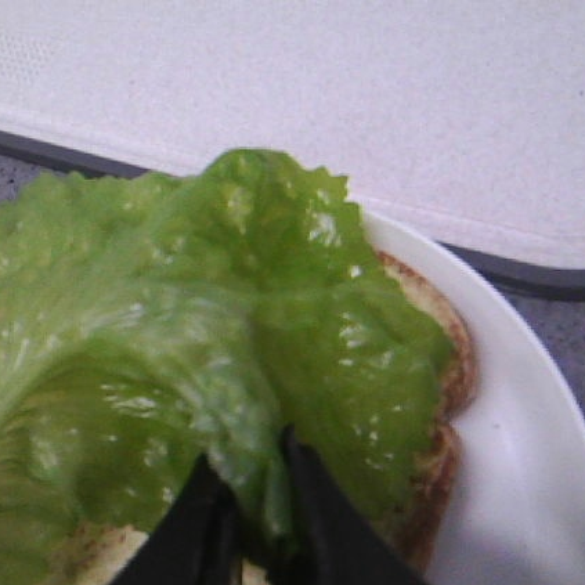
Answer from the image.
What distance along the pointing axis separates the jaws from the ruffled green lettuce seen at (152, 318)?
1.6 cm
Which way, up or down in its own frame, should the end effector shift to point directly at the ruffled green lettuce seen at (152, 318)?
up
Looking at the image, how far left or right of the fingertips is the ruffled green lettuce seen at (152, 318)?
2.0 cm left
